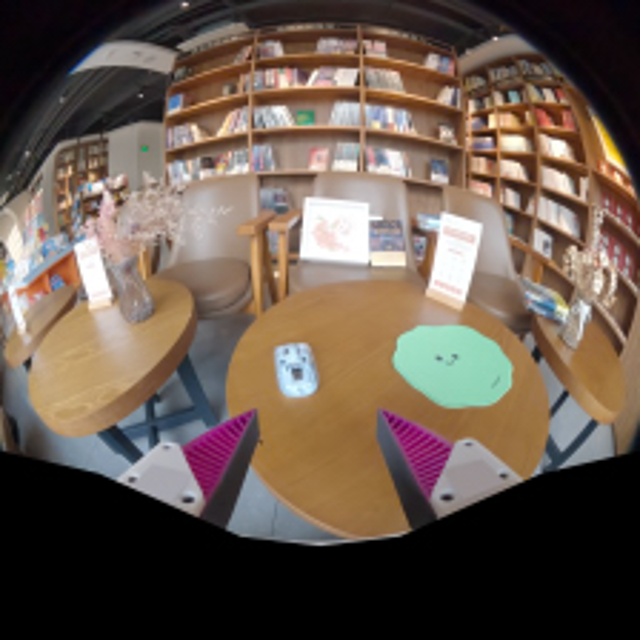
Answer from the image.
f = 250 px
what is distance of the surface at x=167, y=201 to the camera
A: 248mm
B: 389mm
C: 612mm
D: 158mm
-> B
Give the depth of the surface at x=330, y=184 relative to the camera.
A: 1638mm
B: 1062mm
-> B
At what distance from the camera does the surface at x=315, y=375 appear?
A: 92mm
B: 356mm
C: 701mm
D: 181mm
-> B
